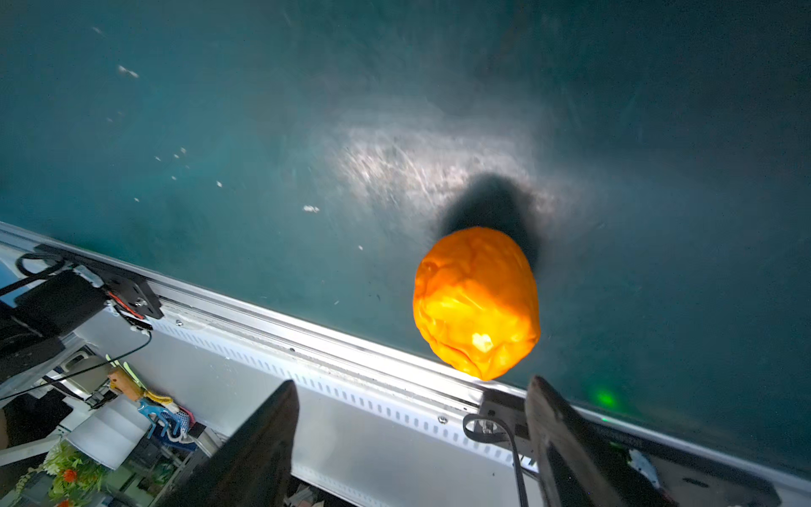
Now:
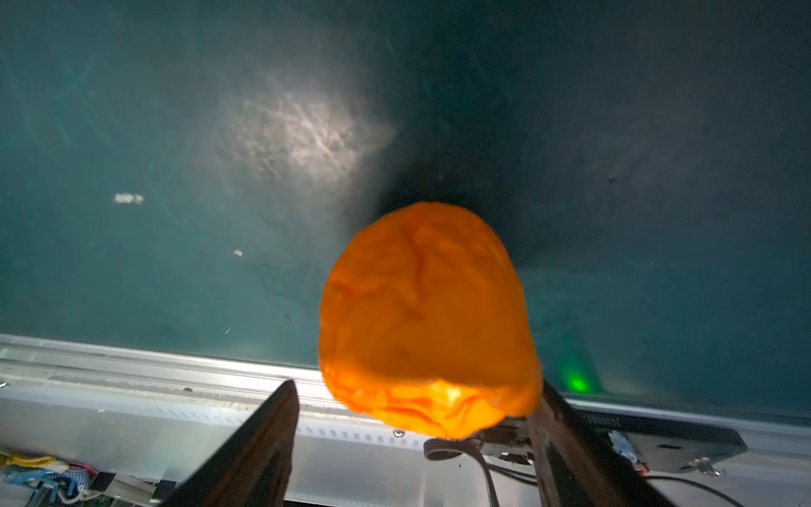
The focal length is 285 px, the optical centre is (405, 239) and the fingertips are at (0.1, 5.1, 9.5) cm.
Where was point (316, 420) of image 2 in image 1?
[378, 394]
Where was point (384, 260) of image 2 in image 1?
[454, 251]
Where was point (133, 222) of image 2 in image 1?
[307, 222]
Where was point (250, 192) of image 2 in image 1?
[378, 211]
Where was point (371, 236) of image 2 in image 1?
[447, 241]
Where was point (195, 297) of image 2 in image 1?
[324, 275]
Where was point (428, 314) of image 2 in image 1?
[475, 277]
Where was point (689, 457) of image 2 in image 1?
[718, 499]
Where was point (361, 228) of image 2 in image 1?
[442, 237]
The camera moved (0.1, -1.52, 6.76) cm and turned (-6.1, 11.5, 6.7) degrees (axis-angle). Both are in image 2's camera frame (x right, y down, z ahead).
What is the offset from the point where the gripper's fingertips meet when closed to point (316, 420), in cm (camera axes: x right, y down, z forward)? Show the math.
In image 1: (378, 394)
Lens distortion: small
Without the rotation = (378, 394) rotated by (6.1, -11.5, -6.7) degrees = (338, 366)
Shift in y = 366 - 420 = -54 px
Pixels from centre = 366 - 239 = 127 px
Depth = (focal length · move down - pixels from centre · move ahead) / shift = (285 · (-1.52) - 127 · 6.76) / (-54) = (-433.2 - 858.52) / (-54) = -1291.72 / (-54) = 23.9 cm
Right of the camera ≈ -7.5 cm
Down from the camera ≈ 14.2 cm
Offset = (right, down, depth) - fingertips = (-7.5, 14.2, 23.9) - (0.1, 5.1, 9.5) = (-7.6, 9.1, 14.4) cm
If I closed now, would that point be between the fingertips? no
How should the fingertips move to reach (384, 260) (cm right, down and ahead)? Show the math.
In image 1: (454, 251)
Lens distortion: small
Without the rotation = (454, 251) rotated by (6.1, -11.5, -6.7) degrees = (396, 218)
Shift in y = 218 - 260 = -42 px
Pixels from centre = 218 - 239 = -21 px
Depth = (focal length · move down - pixels from centre · move ahead) / shift = (285 · (-1.52) - (-21) · 6.76) / (-42) = (-433.2 - (-141.96)) / (-42) = -291.24 / (-42) = 6.9 cm
Right of the camera = (x - centre x) · depth / focal length = (384 - 405) · 6.9 / 285 = -0.5 cm
Down from the camera = (y - centre y) · depth / focal length = (260 - 239) · 6.9 / 285 = 0.5 cm
Offset = (right, down, depth) - fingertips = (-0.5, 0.5, 6.9) - (0.1, 5.1, 9.5) = (-0.6, -4.6, -2.6) cm
If I closed now, would that point be between the fingertips? no
